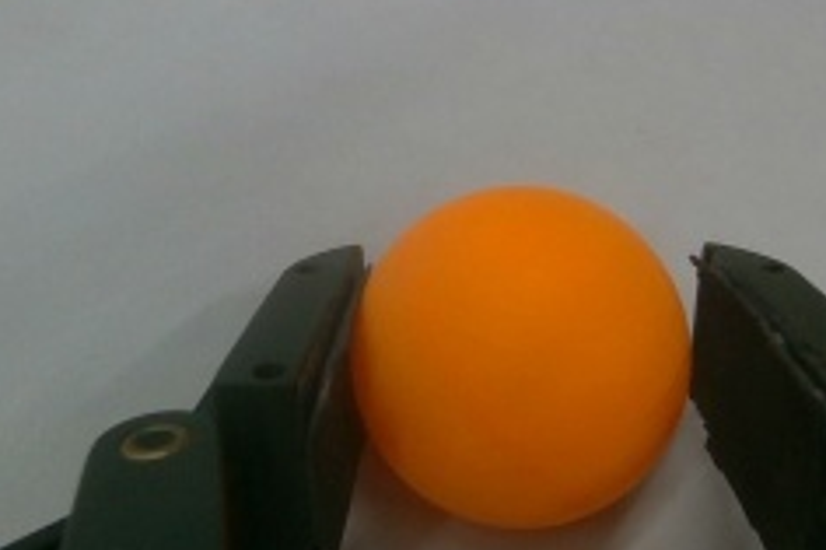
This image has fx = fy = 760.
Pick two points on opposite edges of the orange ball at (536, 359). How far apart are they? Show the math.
Actual size: about 3.7 cm
Endpoints: (351, 359), (691, 359)
Apparent size = 691 - 351 = 340 px
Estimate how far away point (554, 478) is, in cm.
7.4
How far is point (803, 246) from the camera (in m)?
0.131
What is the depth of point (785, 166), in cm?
14.1
